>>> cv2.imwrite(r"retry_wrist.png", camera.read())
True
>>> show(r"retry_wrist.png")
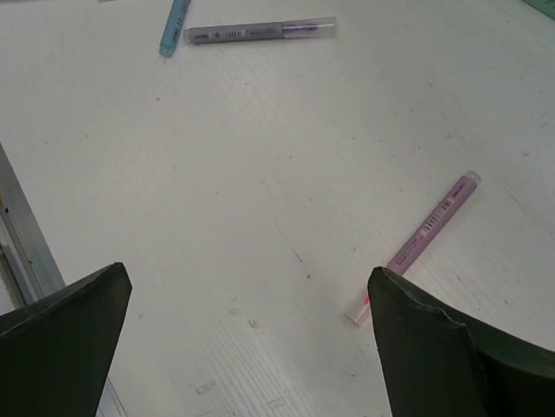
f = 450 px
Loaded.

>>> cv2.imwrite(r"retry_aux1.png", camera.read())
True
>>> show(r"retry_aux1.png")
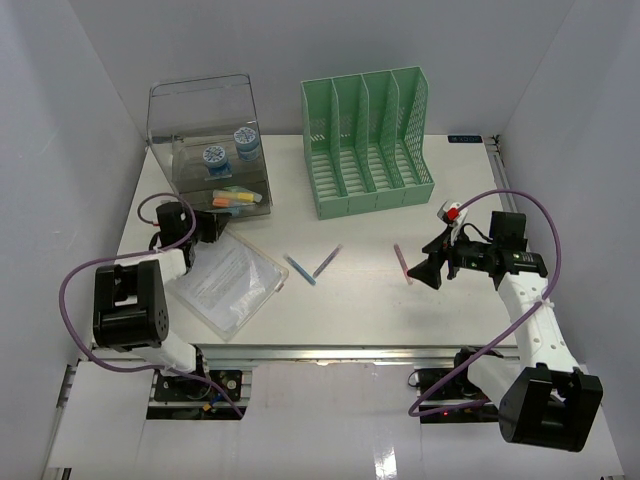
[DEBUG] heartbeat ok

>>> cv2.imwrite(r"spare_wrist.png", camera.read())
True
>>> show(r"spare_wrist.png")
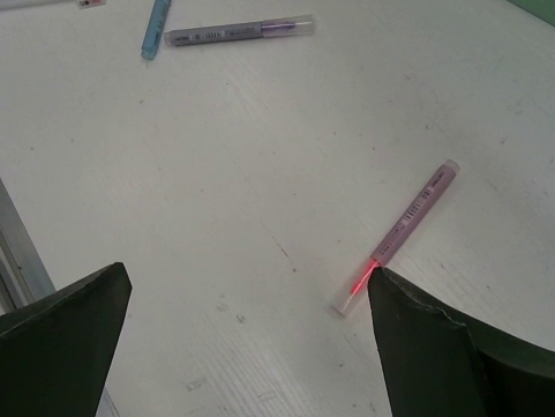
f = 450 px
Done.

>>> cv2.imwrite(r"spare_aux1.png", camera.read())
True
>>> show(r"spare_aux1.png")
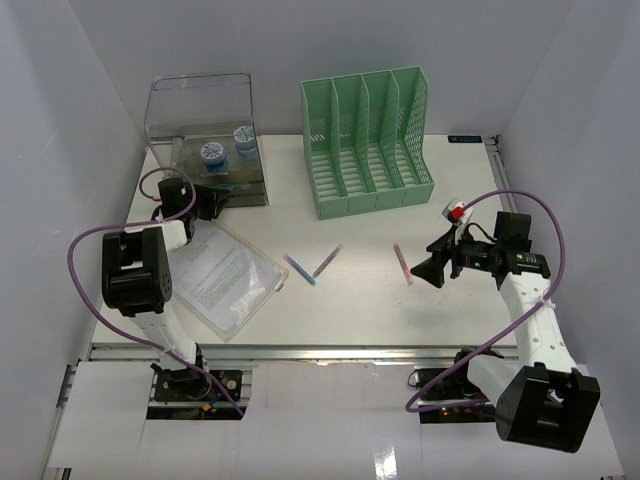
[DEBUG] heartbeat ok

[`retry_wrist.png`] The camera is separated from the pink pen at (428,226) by 28.0 cm.
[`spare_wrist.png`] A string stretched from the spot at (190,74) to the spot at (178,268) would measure 15.4 cm.
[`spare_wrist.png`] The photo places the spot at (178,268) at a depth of 31.6 cm.
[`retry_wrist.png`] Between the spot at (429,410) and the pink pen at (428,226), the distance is 19.6 cm.
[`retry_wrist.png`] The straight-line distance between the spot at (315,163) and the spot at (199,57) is 13.2 cm.
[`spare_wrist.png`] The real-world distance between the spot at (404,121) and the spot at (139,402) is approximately 26.1 cm.
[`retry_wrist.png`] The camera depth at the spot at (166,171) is 33.8 cm.
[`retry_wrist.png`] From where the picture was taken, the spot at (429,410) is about 9.6 cm away.
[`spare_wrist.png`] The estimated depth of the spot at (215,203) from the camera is 32.4 cm.
